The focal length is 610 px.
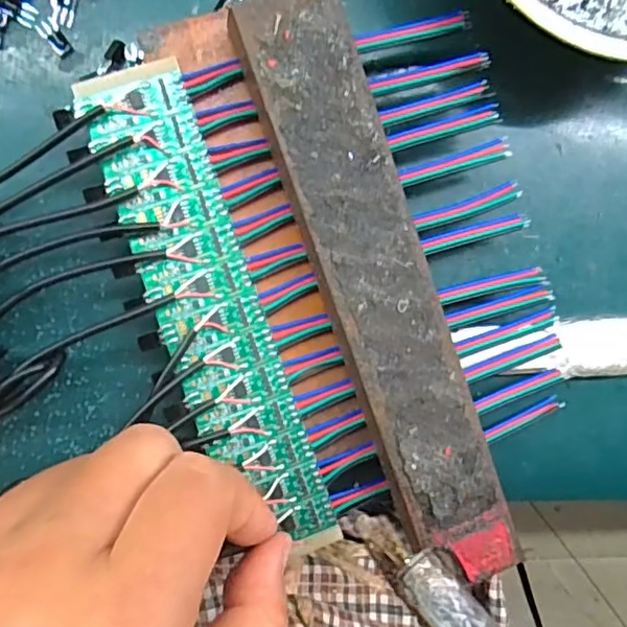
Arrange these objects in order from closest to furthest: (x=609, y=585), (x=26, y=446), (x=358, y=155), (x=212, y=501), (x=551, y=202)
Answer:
(x=212, y=501)
(x=358, y=155)
(x=26, y=446)
(x=551, y=202)
(x=609, y=585)

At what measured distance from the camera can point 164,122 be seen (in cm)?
19.3

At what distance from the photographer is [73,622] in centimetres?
12.2

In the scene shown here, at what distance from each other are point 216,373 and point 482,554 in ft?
0.34

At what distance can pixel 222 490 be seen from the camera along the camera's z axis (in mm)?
154

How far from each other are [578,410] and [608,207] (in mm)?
79

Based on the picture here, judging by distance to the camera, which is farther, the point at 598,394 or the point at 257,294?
the point at 598,394

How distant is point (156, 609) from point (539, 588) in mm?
1048

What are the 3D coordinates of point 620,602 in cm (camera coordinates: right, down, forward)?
(51.2, 48.3, 102.2)

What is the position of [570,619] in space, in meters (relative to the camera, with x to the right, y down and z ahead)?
(0.423, 0.504, 1.009)

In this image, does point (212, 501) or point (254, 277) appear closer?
point (212, 501)

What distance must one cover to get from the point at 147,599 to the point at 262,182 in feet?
0.41

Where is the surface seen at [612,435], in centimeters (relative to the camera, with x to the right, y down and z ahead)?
(11.8, 4.8, 24.1)

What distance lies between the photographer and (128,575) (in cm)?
13.0

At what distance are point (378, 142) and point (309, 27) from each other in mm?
39

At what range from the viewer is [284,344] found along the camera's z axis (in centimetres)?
20.3

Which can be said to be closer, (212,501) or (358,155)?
(212,501)

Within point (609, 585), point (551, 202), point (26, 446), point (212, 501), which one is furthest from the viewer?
point (609, 585)

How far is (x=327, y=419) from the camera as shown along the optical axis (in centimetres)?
20.7

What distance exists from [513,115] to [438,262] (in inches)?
2.42

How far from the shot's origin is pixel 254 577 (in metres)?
0.18

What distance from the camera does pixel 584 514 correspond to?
1020mm

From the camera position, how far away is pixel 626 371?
23.0cm
